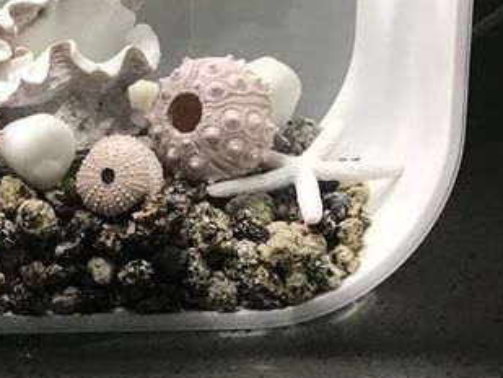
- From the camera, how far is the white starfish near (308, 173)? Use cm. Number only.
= 59.8
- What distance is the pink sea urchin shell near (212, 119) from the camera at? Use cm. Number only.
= 59.3
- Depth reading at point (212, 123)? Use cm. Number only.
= 59.2
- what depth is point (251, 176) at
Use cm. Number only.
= 60.1
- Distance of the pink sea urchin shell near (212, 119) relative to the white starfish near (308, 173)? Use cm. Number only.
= 3.9
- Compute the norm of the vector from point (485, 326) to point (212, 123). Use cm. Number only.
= 12.2
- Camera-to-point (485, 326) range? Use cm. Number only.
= 60.4
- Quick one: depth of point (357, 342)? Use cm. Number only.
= 58.7
